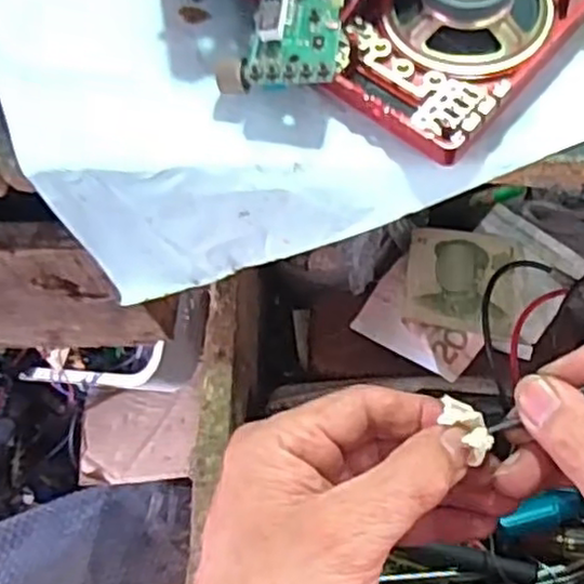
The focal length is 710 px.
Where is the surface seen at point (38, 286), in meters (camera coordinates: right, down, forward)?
(-0.132, -0.005, 0.397)

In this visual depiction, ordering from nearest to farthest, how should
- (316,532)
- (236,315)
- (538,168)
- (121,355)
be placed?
(316,532), (538,168), (236,315), (121,355)

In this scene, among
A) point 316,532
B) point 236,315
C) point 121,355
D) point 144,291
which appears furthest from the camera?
point 121,355

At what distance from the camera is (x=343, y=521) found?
0.25 m

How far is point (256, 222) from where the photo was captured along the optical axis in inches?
11.56

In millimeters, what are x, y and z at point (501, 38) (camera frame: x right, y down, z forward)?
(86, -105, 278)

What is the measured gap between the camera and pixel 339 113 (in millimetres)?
284

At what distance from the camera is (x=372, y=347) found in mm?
390

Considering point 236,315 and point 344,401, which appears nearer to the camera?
point 344,401

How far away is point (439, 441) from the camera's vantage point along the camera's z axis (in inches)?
10.44

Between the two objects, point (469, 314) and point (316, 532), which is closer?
point (316, 532)

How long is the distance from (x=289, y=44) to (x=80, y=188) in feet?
0.33

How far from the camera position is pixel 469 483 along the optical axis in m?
0.28

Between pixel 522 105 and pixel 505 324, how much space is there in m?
0.14

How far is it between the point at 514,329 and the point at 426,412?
116mm

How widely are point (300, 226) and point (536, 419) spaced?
116 mm

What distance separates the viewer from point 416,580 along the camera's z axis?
1.269 feet

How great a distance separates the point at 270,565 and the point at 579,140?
0.627 feet

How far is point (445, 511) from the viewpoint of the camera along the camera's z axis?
29.1cm

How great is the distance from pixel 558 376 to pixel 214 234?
5.79 inches

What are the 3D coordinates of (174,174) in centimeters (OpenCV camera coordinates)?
(-4.6, -4.7, 28.5)

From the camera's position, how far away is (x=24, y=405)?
107.4cm

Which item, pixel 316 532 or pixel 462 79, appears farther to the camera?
pixel 462 79
